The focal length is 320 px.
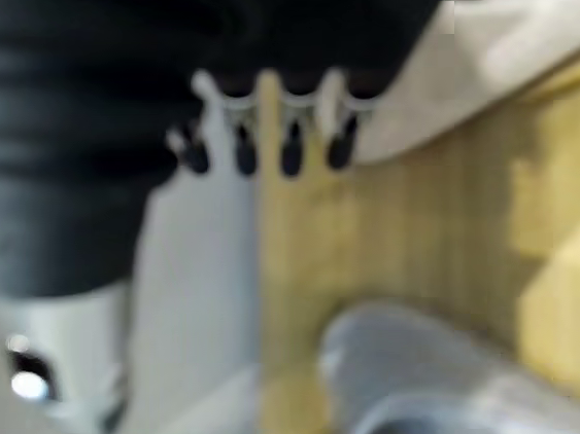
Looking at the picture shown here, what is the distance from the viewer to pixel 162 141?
7.2 centimetres

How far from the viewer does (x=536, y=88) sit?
0.234 m

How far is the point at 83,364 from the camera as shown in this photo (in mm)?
98

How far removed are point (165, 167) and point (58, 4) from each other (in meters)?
0.035

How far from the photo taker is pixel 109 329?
0.308 ft

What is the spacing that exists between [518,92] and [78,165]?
0.284 meters

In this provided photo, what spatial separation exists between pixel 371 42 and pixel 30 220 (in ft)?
0.275

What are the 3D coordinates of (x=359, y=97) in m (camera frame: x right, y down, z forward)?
(0.021, -0.037, 0.104)

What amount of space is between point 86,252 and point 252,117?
79 mm

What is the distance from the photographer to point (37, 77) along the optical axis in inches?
2.04

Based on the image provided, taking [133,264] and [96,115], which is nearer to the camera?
[96,115]

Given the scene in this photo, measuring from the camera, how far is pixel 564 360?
0.219m

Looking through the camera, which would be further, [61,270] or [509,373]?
[509,373]

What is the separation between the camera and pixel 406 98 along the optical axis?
228 mm

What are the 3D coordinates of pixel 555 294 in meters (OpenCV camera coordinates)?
(0.178, 0.052, 0.225)

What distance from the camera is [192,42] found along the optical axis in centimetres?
5.9

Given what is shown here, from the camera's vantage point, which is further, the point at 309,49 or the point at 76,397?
the point at 76,397

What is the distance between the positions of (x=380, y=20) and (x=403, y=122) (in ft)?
0.633

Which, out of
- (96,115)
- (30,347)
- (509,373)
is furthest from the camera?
(509,373)

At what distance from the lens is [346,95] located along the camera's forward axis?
10.4 cm

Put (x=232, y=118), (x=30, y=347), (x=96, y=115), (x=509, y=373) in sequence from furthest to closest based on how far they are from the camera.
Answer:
(x=509, y=373) > (x=232, y=118) > (x=30, y=347) > (x=96, y=115)

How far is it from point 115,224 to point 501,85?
0.241 meters

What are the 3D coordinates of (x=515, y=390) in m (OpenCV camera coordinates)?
(0.120, 0.093, 0.176)
